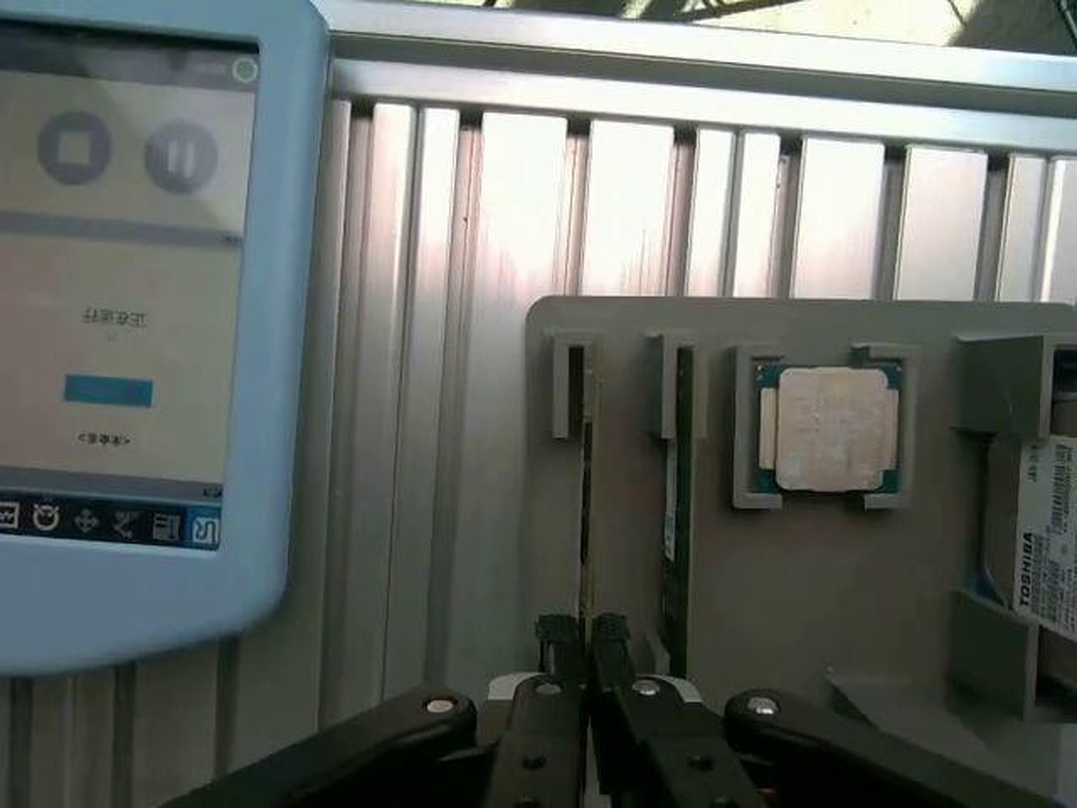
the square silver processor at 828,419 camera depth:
23.1 cm
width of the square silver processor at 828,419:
4.8 cm
